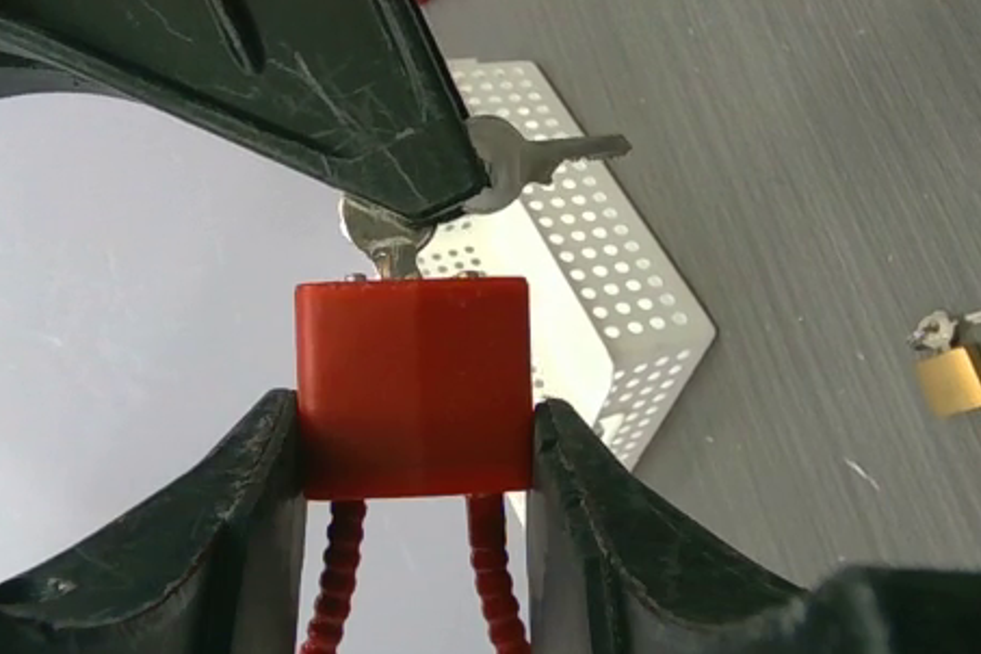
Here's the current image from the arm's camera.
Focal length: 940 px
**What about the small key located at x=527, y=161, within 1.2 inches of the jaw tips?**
nope

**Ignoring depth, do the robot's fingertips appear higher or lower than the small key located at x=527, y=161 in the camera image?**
lower

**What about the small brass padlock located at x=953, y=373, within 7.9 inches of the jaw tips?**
nope

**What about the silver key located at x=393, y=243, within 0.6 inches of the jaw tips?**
nope

